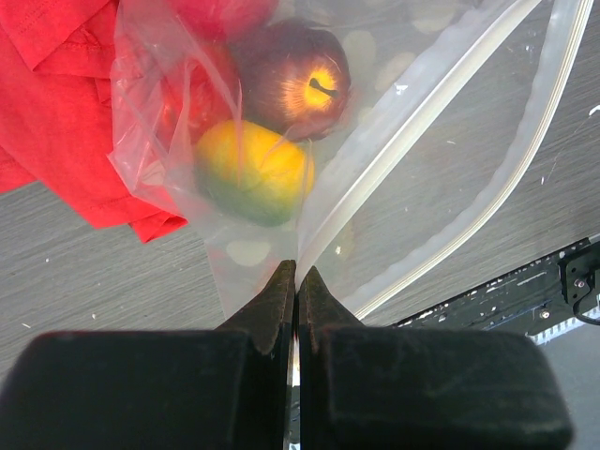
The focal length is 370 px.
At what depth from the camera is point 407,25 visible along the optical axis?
11.88 inches

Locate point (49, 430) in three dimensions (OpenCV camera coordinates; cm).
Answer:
(-2.0, 1.7, 3.0)

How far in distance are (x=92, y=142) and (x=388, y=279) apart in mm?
300

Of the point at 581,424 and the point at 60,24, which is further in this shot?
the point at 581,424

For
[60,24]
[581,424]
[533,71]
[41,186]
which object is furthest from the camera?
[581,424]

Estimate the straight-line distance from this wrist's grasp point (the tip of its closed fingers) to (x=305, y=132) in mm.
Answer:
125

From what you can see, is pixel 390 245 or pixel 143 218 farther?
pixel 390 245

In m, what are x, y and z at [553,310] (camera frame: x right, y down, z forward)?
(0.322, 0.107, 0.463)

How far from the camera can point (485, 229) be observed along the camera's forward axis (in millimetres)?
398

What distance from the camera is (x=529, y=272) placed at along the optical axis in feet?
1.423

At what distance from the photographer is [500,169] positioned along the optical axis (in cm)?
37.5

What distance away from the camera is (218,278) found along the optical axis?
0.352m

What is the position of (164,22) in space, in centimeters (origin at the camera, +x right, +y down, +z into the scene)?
(-9.0, -13.5, 24.1)

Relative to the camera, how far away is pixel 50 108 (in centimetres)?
25.3

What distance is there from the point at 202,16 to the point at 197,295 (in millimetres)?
237

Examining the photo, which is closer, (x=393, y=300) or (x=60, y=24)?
(x=60, y=24)

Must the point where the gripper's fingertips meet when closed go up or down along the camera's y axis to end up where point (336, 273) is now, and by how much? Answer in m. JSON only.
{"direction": "down", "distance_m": 0.031}

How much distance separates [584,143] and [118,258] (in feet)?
1.582

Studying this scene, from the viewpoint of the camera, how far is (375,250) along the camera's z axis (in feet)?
1.242

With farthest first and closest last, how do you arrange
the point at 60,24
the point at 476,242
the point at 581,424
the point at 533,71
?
the point at 581,424
the point at 476,242
the point at 533,71
the point at 60,24

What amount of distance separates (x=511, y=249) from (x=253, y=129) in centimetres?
34.2

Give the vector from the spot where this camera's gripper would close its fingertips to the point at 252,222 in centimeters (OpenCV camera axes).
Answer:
(-2.9, -1.9, 9.3)

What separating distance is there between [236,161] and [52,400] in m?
0.199

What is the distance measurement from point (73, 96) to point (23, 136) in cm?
4.7

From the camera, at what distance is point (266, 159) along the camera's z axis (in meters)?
0.219

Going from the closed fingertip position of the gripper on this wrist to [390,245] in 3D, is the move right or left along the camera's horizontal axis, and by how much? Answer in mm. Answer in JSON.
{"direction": "right", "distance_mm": 95}

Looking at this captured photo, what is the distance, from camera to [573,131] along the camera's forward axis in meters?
0.378
